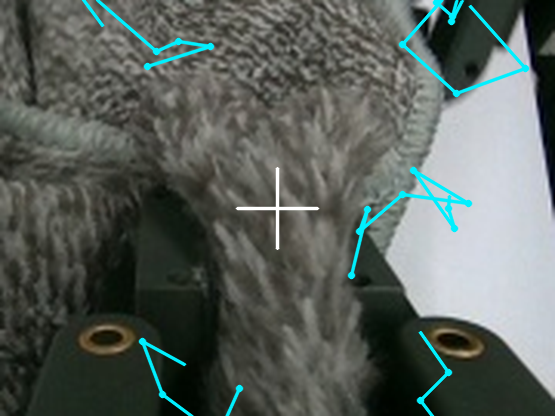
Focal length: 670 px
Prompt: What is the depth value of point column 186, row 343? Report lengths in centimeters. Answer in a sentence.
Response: Looking through the camera, point column 186, row 343 is about 7.7 cm away.

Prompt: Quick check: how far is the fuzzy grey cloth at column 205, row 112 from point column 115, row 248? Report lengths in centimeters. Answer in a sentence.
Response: The direct distance between the fuzzy grey cloth at column 205, row 112 and point column 115, row 248 works out to 2.3 cm.

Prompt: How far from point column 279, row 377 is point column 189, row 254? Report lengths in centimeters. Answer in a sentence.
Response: Going straight from point column 189, row 254 to point column 279, row 377 covers 2.1 cm.

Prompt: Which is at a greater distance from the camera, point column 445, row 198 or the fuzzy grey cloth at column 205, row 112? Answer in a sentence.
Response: In this photo, of point column 445, row 198 and the fuzzy grey cloth at column 205, row 112, the more distant one is point column 445, row 198.

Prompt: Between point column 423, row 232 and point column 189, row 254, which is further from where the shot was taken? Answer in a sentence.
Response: In this photo, of point column 189, row 254 and point column 423, row 232, the more distant one is point column 423, row 232.

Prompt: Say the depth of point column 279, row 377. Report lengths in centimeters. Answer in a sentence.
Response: Point column 279, row 377 sits 7.1 cm from the camera.

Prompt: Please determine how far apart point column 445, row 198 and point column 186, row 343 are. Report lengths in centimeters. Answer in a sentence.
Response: Measured point to point, point column 445, row 198 and point column 186, row 343 are 14.0 cm apart.

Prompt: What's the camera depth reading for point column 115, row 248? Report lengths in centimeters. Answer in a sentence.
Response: The z-distance from the camera to point column 115, row 248 is 9.5 cm.

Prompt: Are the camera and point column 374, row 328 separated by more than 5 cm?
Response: yep

